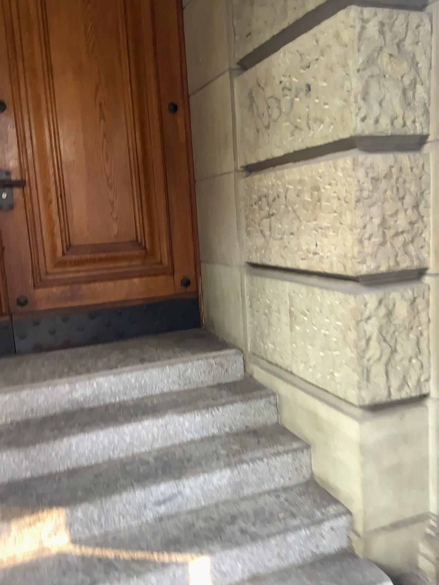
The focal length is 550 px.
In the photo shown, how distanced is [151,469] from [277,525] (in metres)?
0.59

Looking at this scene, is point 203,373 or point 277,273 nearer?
point 277,273

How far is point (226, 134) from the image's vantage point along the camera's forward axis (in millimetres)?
2895

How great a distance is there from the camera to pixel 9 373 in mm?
2838

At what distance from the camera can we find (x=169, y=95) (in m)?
3.37

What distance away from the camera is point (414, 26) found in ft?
6.61

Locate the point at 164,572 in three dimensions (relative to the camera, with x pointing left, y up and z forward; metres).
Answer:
(0.20, -1.02, 2.02)

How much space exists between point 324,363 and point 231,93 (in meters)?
1.48

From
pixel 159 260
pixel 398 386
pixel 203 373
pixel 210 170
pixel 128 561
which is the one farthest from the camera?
pixel 159 260

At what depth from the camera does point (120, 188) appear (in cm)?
335

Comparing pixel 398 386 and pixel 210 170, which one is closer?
pixel 398 386

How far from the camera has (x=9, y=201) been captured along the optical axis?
310 cm

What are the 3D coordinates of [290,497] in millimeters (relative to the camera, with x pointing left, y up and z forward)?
(-307, -885, 2372)

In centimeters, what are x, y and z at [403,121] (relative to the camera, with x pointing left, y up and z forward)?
(-69, 64, 204)

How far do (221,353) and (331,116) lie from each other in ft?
4.77

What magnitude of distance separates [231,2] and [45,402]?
86.7 inches

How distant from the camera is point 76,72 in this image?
3.17 meters

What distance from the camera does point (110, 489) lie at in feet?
7.44

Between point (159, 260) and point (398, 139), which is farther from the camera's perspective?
point (159, 260)

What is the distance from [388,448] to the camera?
87.8 inches

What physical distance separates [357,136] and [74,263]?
1.91 meters

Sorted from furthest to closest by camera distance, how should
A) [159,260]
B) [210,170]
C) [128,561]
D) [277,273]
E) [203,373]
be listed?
[159,260], [210,170], [203,373], [277,273], [128,561]

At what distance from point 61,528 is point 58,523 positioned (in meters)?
0.02
